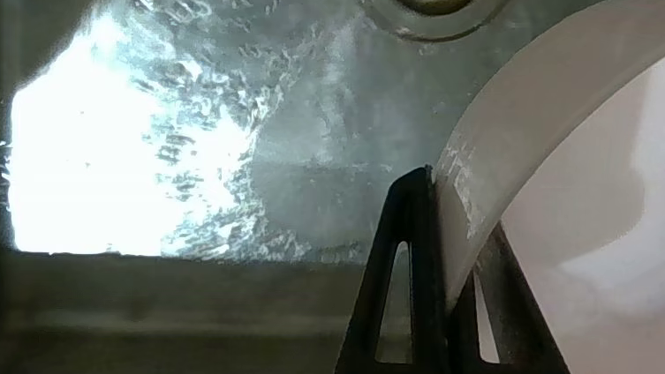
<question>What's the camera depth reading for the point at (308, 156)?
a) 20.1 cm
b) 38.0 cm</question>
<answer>b)</answer>
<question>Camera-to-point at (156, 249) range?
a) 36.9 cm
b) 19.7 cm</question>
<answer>a)</answer>
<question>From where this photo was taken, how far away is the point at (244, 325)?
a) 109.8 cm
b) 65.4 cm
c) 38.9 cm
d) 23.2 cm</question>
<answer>c)</answer>
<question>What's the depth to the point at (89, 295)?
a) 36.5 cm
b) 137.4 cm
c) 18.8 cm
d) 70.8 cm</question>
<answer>a)</answer>
